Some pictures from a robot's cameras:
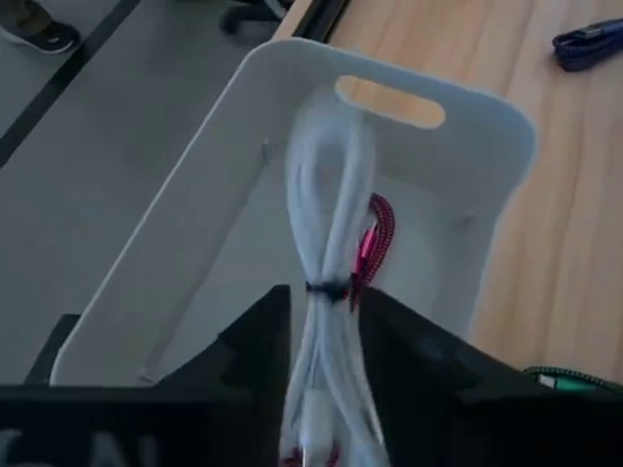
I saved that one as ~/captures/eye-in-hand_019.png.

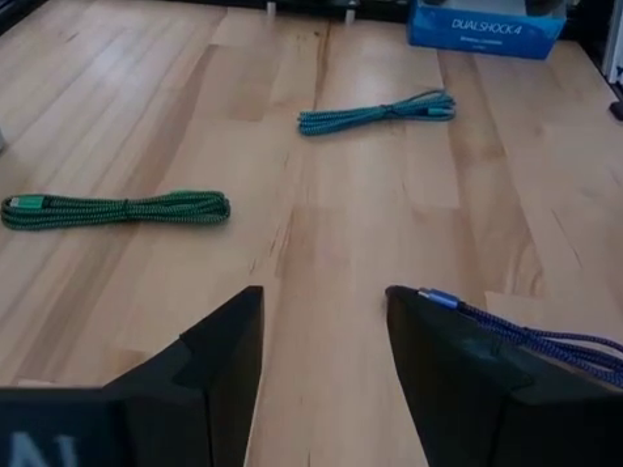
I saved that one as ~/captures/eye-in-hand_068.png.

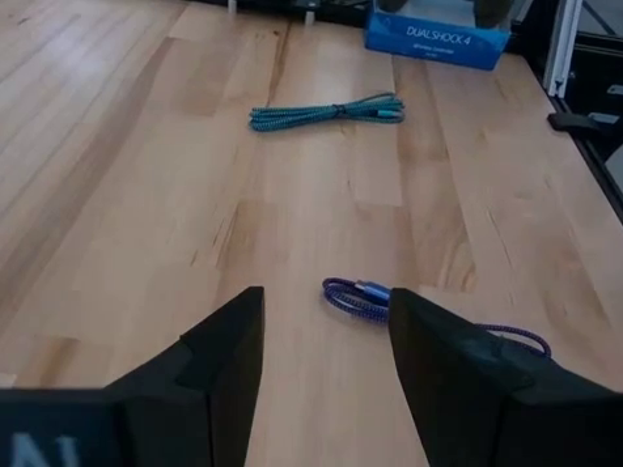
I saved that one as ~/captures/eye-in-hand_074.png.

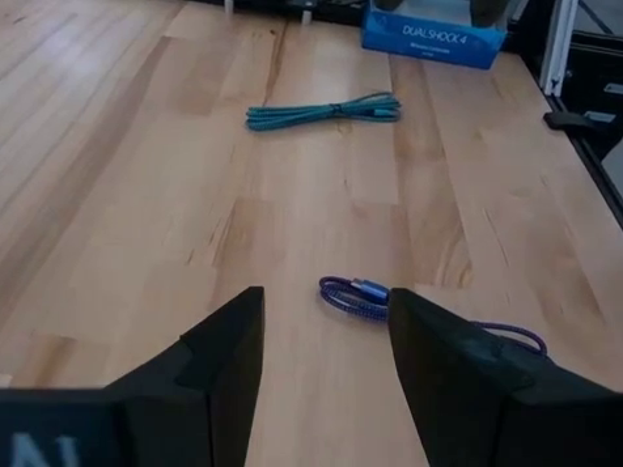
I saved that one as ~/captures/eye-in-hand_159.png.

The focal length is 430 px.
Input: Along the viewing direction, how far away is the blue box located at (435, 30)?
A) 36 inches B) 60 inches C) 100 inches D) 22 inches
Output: D
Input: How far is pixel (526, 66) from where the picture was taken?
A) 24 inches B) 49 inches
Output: A
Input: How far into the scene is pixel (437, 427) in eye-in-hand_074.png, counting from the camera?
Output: 3 inches
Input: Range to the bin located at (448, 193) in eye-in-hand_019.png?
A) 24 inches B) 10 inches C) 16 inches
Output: B
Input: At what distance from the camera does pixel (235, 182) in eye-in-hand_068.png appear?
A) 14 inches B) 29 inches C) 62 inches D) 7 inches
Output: A
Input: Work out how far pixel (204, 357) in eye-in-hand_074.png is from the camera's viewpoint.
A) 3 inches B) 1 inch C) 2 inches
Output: A
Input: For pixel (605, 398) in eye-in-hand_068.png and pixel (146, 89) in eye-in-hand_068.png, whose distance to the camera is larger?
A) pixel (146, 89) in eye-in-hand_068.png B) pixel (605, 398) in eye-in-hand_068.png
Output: A
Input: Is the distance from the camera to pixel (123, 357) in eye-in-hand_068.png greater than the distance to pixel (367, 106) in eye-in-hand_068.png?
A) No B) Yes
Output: A
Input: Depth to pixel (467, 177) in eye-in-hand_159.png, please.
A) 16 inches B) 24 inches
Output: A
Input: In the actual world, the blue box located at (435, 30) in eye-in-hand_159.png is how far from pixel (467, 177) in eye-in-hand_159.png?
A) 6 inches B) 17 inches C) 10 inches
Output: C
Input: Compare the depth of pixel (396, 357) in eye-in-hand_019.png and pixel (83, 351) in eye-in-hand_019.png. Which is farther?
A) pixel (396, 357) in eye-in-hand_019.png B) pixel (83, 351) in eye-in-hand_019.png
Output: B
